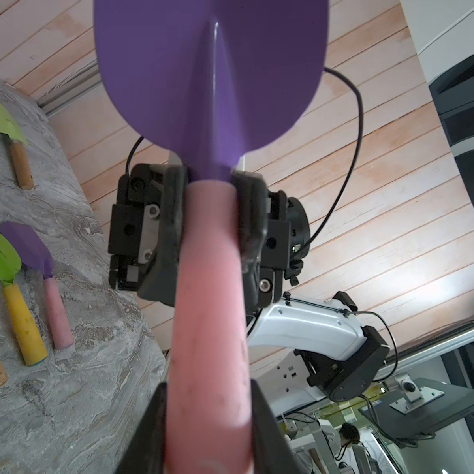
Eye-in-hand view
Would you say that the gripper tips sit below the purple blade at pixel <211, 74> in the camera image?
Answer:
Yes.
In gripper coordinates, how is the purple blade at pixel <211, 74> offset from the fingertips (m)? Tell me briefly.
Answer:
0.000 m right, 0.096 m up and 0.048 m forward, gripper frame.
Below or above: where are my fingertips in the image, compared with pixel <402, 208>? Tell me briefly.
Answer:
The fingertips appear below pixel <402, 208> in the image.
